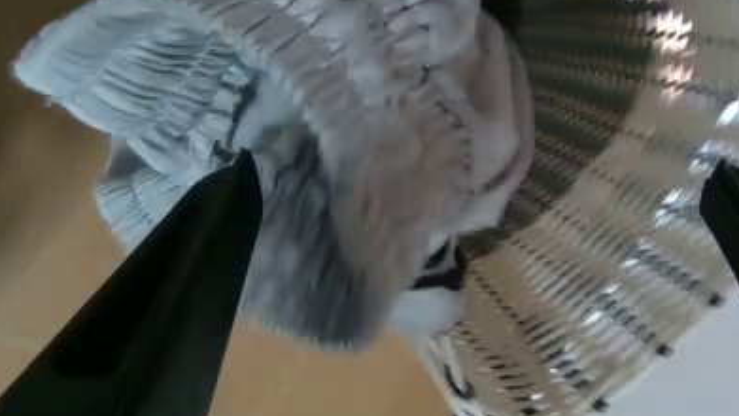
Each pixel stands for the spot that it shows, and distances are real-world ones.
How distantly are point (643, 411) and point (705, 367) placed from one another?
94mm

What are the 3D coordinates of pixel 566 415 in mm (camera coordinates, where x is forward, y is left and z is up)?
(303, -100, -105)

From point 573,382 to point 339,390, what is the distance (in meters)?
0.519

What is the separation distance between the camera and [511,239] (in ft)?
1.400

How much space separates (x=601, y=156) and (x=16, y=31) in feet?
1.551

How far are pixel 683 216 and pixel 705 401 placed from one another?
45.9 centimetres

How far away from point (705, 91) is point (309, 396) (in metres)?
0.586

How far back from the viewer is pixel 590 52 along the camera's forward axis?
1.500 feet

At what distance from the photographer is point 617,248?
0.377 meters

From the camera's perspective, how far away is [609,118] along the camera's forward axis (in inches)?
17.08

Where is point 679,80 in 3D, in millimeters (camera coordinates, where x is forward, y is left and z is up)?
(399, -211, 87)

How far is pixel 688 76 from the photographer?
1.293ft

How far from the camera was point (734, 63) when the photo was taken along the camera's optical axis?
369mm

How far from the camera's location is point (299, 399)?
0.778 m

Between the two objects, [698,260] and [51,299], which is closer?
[698,260]

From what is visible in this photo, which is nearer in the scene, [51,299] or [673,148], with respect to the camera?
[673,148]

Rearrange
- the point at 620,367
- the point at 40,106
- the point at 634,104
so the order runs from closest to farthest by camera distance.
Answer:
the point at 620,367 → the point at 634,104 → the point at 40,106

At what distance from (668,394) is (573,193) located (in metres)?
0.451

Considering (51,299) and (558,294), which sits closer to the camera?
(558,294)

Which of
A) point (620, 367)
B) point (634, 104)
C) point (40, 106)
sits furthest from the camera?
point (40, 106)

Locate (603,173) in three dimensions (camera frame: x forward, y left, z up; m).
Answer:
(0.417, -0.165, 0.024)

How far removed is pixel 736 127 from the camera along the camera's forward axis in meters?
0.358

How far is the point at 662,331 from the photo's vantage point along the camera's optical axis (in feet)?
1.052
